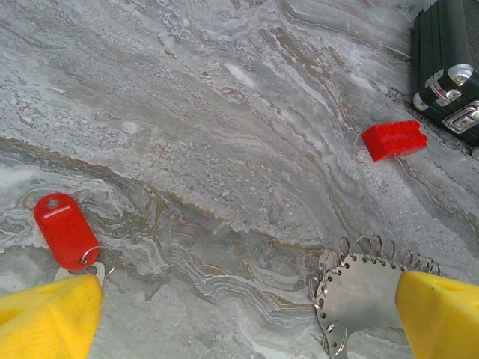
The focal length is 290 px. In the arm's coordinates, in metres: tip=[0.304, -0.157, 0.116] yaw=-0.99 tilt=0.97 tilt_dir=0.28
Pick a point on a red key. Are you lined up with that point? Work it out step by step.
Red key: at (65, 229)
Where the gripper would land, going straight down: (181, 307)
Gap right in the image ≈ -0.071 m
Gap up in the image ≈ 0.037 m
Image right, in the arm's axes = (cos(yaw), sin(yaw)) = (cos(-0.99), sin(-0.99)) = (0.549, -0.836)
Image up, in the arm's axes = (-sin(yaw), cos(yaw)) = (0.836, 0.549)
Move = gap right · image right + gap up · image up = -0.071 · (0.549, -0.836) + 0.037 · (0.836, 0.549) = (-0.008, 0.080) m
Goal = tip + move = (0.304, -0.157) + (-0.008, 0.080) = (0.296, -0.077) m
Length of the move = √((-0.008)² + 0.080²) = 0.080 m
Lined up (within 0.02 m)? 0.080 ≥ 0.02, so no
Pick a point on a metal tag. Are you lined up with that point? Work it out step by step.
Metal tag: at (99, 265)
Where the gripper would land, going straight down: (181, 307)
Gap right in the image ≈ -0.050 m
Gap up in the image ≈ 0.019 m
Image right, in the arm's axes = (cos(yaw), sin(yaw)) = (cos(-0.99), sin(-0.99)) = (0.549, -0.836)
Image up, in the arm's axes = (-sin(yaw), cos(yaw)) = (0.836, 0.549)
Move = gap right · image right + gap up · image up = -0.050 · (0.549, -0.836) + 0.019 · (0.836, 0.549) = (-0.012, 0.052) m
Goal = tip + move = (0.304, -0.157) + (-0.012, 0.052) = (0.292, -0.105) m
Length of the move = √((-0.012)² + 0.052²) = 0.053 m
Lined up (within 0.02 m)? 0.053 ≥ 0.02, so no
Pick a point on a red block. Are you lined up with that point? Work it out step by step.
Red block: at (394, 138)
Where the gripper would land, going straight down: (181, 307)
Gap right in the image ≈ 0.187 m
Gap up in the image ≈ 0.154 m
Image right, in the arm's axes = (cos(yaw), sin(yaw)) = (cos(-0.99), sin(-0.99)) = (0.549, -0.836)
Image up, in the arm's axes = (-sin(yaw), cos(yaw)) = (0.836, 0.549)
Move = gap right · image right + gap up · image up = 0.187 · (0.549, -0.836) + 0.154 · (0.836, 0.549) = (0.231, -0.072) m
Goal = tip + move = (0.304, -0.157) + (0.231, -0.072) = (0.535, -0.229) m
Length of the move = √(0.231² + (-0.072)²) = 0.242 m
Lined up (within 0.02 m)? 0.242 ≥ 0.02, so no
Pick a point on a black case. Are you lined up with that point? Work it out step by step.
Black case: at (446, 29)
Where the gripper would land, going straight down: (181, 307)
Gap right in the image ≈ 0.271 m
Gap up in the image ≈ 0.308 m
Image right, in the arm's axes = (cos(yaw), sin(yaw)) = (cos(-0.99), sin(-0.99)) = (0.549, -0.836)
Image up, in the arm's axes = (-sin(yaw), cos(yaw)) = (0.836, 0.549)
Move = gap right · image right + gap up · image up = 0.271 · (0.549, -0.836) + 0.308 · (0.836, 0.549) = (0.406, -0.057) m
Goal = tip + move = (0.304, -0.157) + (0.406, -0.057) = (0.710, -0.214) m
Length of the move = √(0.406² + (-0.057)²) = 0.410 m
Lined up (within 0.02 m)? 0.410 ≥ 0.02, so no
